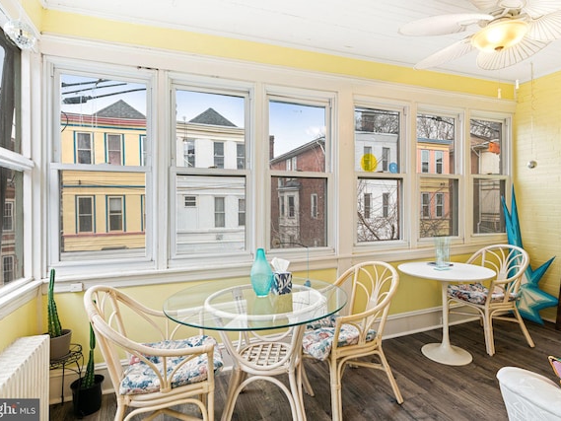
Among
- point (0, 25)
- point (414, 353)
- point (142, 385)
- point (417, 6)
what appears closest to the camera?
point (142, 385)

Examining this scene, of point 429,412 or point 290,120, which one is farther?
point 290,120

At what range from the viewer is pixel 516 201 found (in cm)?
385

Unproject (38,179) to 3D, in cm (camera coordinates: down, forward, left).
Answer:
(-21, 223, 162)

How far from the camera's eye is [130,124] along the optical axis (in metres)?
2.52

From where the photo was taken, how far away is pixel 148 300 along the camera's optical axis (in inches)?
97.3

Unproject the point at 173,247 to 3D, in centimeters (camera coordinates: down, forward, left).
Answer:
(29, 259, 85)

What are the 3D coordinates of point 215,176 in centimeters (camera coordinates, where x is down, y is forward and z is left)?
(-28, 274, 54)

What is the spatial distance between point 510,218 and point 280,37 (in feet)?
10.7

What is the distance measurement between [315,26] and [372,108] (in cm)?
104

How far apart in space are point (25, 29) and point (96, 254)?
4.90 feet

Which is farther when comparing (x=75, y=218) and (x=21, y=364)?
(x=75, y=218)

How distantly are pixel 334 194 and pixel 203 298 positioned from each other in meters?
1.56

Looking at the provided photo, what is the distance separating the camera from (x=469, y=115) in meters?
3.61

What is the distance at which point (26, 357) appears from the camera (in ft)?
5.40

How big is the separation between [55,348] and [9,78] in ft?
5.55

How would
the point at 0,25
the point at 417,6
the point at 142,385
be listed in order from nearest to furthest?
the point at 142,385
the point at 0,25
the point at 417,6

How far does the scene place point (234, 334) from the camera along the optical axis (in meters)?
2.68

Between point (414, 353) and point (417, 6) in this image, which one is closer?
point (417, 6)

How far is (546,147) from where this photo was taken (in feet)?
11.6

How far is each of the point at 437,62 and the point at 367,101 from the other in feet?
3.32

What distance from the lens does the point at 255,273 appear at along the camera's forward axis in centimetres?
199

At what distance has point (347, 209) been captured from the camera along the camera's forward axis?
10.1 ft
